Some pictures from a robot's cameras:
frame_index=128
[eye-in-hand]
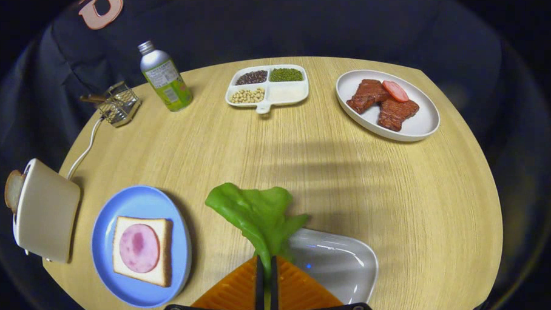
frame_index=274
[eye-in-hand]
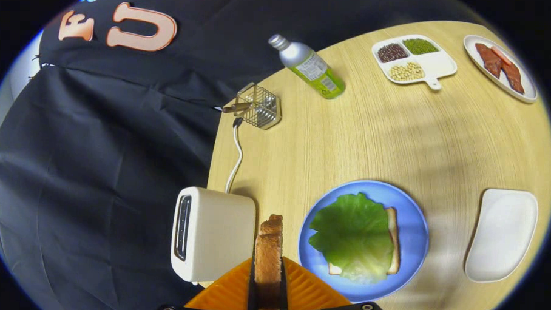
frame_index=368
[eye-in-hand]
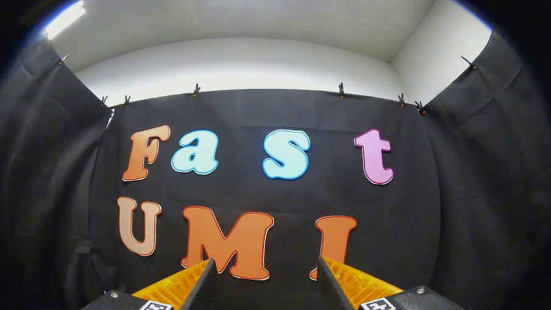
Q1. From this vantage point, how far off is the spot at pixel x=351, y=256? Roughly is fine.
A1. Approximately 60 cm.

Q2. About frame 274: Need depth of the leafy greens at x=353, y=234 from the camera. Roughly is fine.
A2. Approximately 26 cm.

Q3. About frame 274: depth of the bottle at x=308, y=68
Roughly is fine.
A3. Approximately 33 cm.

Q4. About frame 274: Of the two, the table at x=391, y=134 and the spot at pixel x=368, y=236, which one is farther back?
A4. The table at x=391, y=134.

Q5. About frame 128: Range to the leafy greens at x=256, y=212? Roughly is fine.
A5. Approximately 16 cm.

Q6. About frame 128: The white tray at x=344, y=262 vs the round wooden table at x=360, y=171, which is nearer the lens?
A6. The white tray.

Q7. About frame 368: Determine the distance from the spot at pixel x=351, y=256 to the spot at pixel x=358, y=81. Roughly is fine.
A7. Approximately 183 cm.

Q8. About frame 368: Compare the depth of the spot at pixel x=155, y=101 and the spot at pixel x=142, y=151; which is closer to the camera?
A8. The spot at pixel x=142, y=151.

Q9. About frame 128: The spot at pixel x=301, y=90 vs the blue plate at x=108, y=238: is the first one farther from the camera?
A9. Yes.

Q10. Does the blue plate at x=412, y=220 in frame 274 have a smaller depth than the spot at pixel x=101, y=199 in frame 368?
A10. Yes.

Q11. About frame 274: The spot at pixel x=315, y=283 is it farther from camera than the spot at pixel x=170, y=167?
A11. No.

